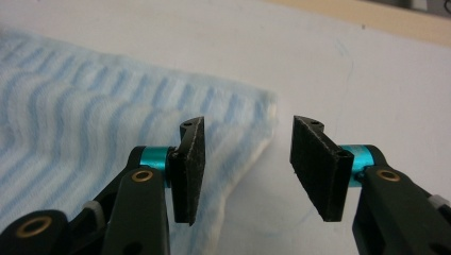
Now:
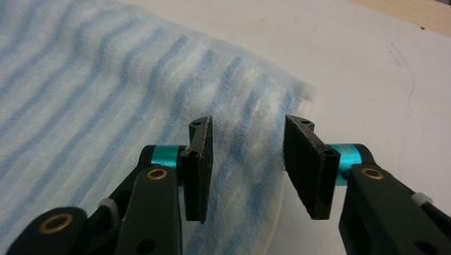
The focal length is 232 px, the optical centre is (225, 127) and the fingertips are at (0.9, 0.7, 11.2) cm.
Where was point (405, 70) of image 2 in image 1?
[347, 58]
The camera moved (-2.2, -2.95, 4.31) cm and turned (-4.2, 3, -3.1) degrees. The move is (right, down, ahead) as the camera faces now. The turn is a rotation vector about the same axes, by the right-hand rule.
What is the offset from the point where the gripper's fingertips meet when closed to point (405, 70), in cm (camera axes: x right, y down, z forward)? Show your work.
Match in image 1: (347, 58)
Lens distortion: small
With the camera's turn undone = (347, 58) rotated by (4.2, -3, 3.1) degrees = (338, 48)
Disparity in x = 338 - 405 = -67 px
Pixels from centre = 338 - 225 = 113 px
Depth = (focal length * move right - pixels from centre * move ahead) / disparity = (232 * (-2.2) - 113 * 4.31) / (-67) = (-510.4 - 487.03) / (-67) = -997.43 / (-67) = 14.9 cm
Right of the camera = (x - centre x) * depth / focal length = (405 - 225) * 14.9 / 232 = 11.6 cm
Down from the camera = (y - centre y) * depth / focal length = (70 - 127) * 14.9 / 232 = -3.7 cm
From the fingertips = (right, down, depth) - fingertips = (11.6, -3.7, 14.9) - (0.9, 0.7, 11.2) = (10.7, -4.4, 3.7) cm
Is that point where the fingertips would close? no
